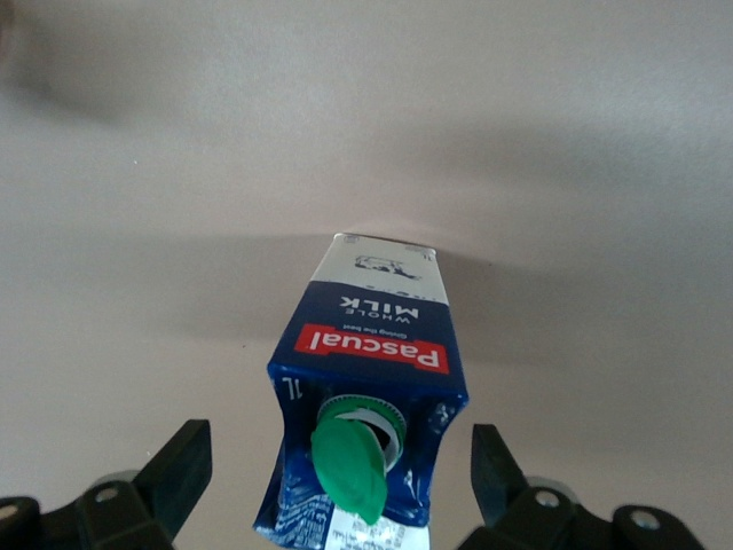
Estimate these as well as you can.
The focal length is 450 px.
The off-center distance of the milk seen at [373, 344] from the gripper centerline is 1.2 cm to the right.
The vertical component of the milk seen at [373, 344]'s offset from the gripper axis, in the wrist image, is 3.7 cm up.
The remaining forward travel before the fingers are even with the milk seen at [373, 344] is 0.9 cm.
